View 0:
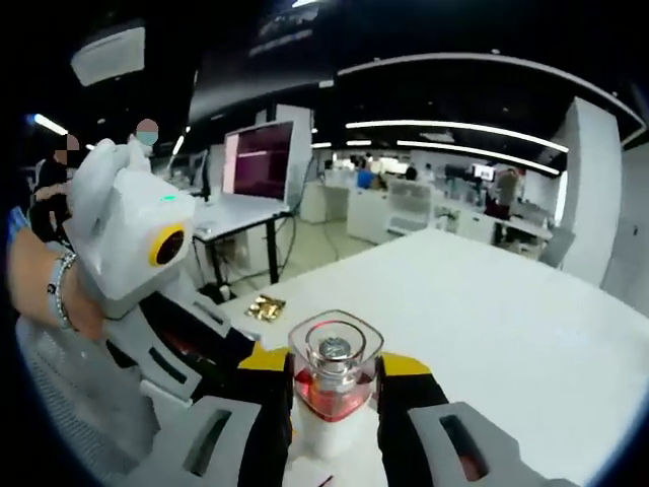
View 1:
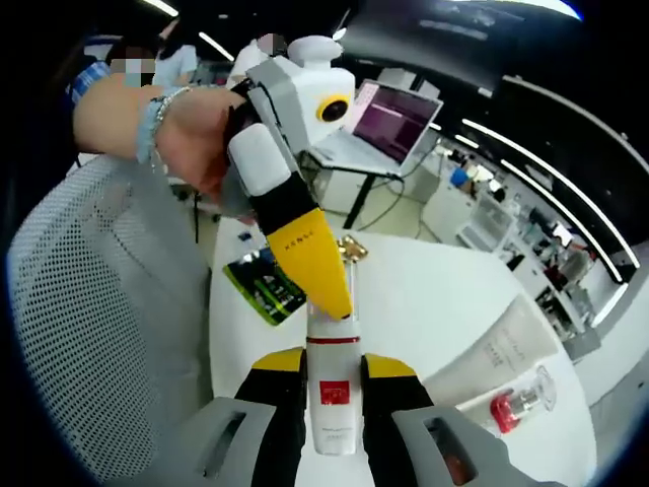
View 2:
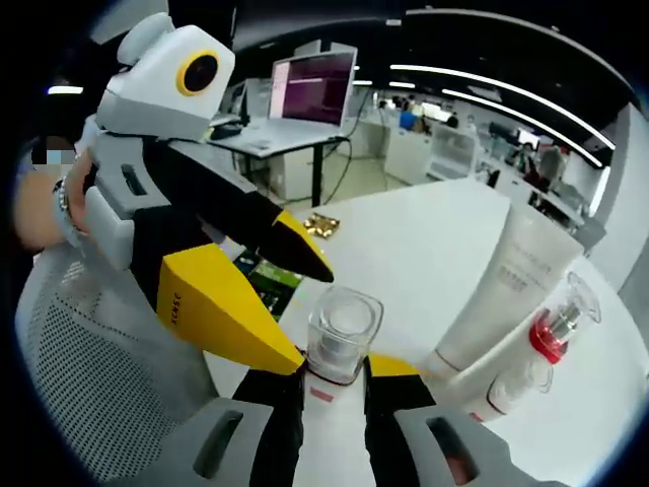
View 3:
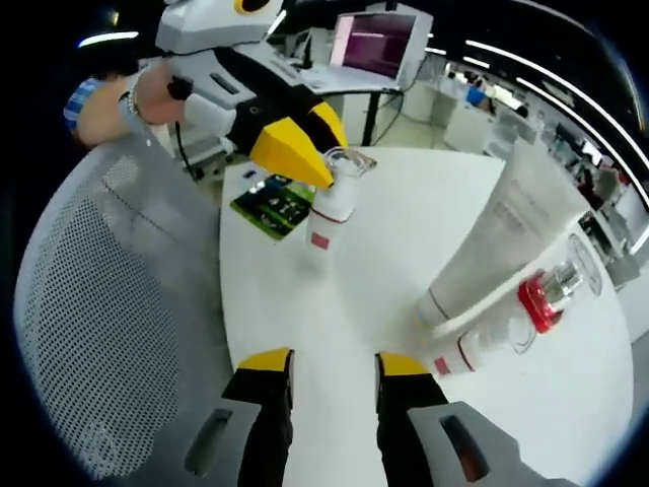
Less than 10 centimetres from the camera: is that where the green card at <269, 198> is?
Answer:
no
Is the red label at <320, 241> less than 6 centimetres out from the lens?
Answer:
no
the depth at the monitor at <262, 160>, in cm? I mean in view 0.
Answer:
54.7
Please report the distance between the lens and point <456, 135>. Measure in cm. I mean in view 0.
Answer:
357.9
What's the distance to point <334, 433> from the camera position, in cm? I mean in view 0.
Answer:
16.7
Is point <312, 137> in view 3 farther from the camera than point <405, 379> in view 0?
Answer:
yes
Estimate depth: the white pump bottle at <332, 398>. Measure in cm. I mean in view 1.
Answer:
8.8
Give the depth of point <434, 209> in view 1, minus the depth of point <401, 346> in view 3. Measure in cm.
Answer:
241.2
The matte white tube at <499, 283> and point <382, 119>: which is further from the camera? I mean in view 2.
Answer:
point <382, 119>
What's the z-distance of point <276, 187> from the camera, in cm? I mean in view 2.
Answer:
198.0
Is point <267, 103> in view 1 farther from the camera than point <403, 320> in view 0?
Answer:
no
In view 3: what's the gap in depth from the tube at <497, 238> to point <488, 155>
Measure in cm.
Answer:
130.0
